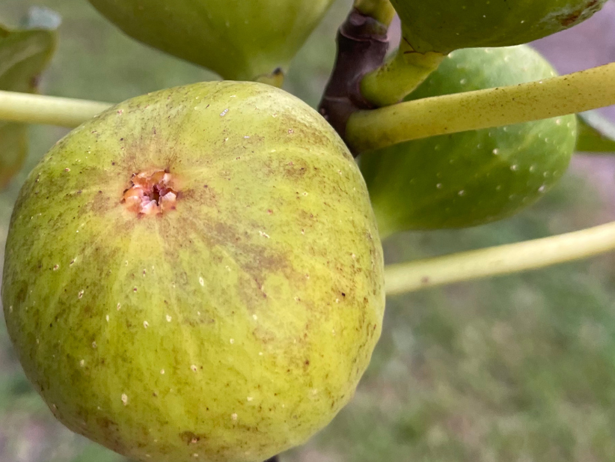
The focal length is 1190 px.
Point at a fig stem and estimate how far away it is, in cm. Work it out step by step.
Position in the image: (399, 75)
Edge pixels: (365, 96), (442, 53)
Apparent size = sqrt((442 - 365)^2 + (96 - 53)^2) = 88 px
Real size: about 1.2 cm
Distance from the camera = focal length * real size / apparent size = 1190 * 1.2 / 88 = 16.2 cm
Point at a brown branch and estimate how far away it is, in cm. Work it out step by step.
Position in the image: (352, 67)
Edge pixels: (334, 128), (369, 16)
Apparent size = sqrt((369 - 334)^2 + (128 - 16)^2) = 117 px
Real size: about 1.7 cm
Distance from the camera = focal length * real size / apparent size = 1190 * 1.7 / 117 = 17.3 cm
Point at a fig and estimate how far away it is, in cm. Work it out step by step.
Position in the image: (197, 275)
Edge pixels: (102, 443), (293, 97)
Apparent size = sqrt((293 - 102)^2 + (443 - 97)^2) = 395 px
Real size: about 5.0 cm
Distance from the camera = focal length * real size / apparent size = 1190 * 5.0 / 395 = 15.1 cm
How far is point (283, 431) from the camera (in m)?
0.152
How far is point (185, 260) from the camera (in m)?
0.148
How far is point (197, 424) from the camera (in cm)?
14.7
